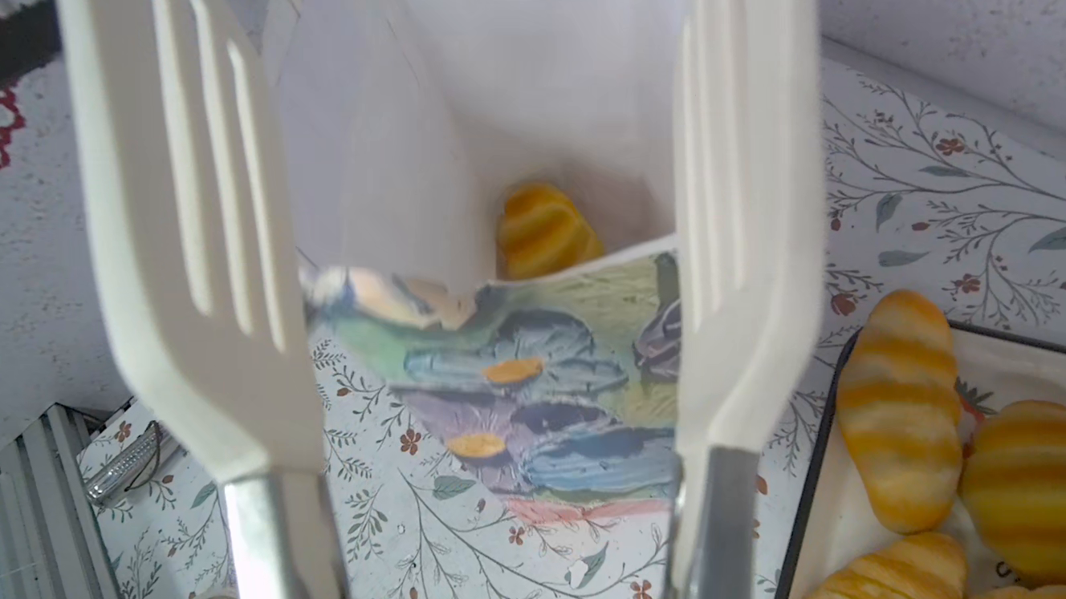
From end to end, how long is the croissant @ (897,399)? Answer: 0.129 m
depth of the croissant @ (897,399) Answer: 0.295 m
